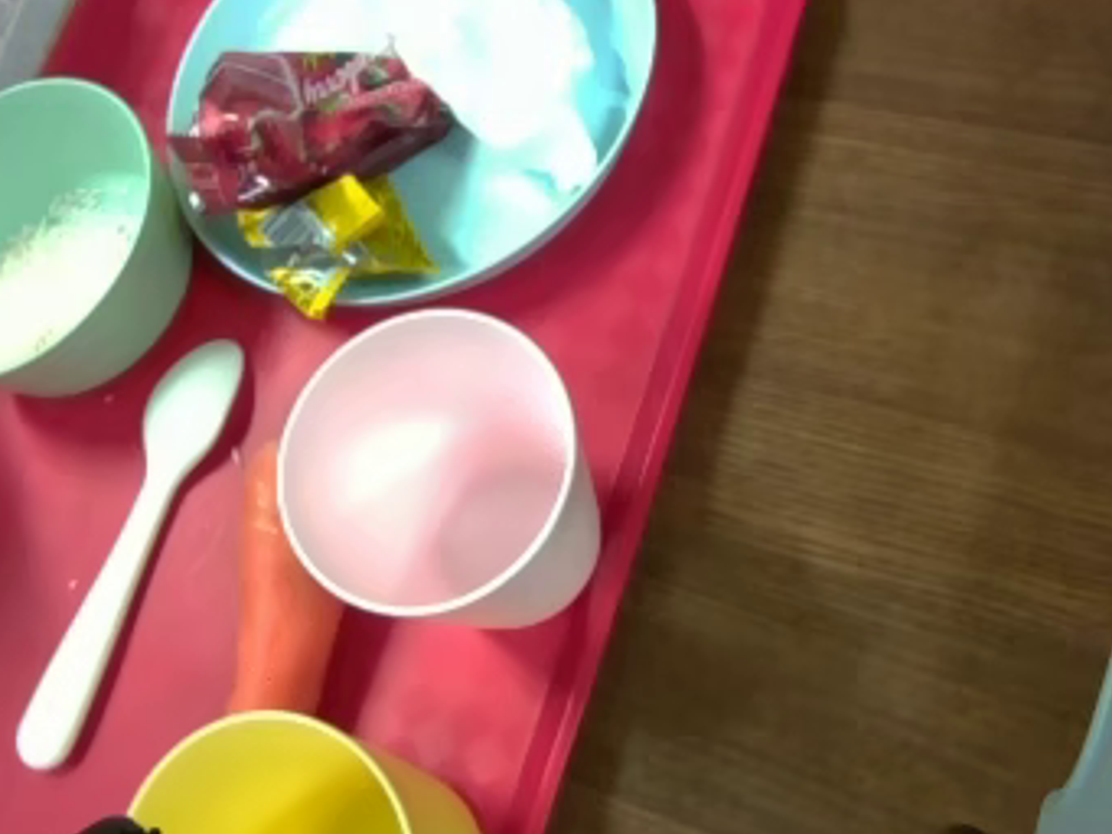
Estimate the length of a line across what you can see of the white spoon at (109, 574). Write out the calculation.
True span ≈ 15.6 cm
Edge pixels: (22, 761), (218, 342)
Span in pixels = √((218 - 22)² + (761 - 342)²) = 463 px
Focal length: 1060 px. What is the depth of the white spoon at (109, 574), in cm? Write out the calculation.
Depth = focal length · true span / span in pixels = 1060 · 15.6 / 463 = 35.7 cm
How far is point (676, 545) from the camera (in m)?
0.32
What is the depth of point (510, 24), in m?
0.35
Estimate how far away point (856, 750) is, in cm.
28.8
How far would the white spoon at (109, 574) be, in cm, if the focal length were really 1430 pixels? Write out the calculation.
Depth = focal length · true span / span in pixels = 1430 · 15.6 / 463 = 48.2 cm
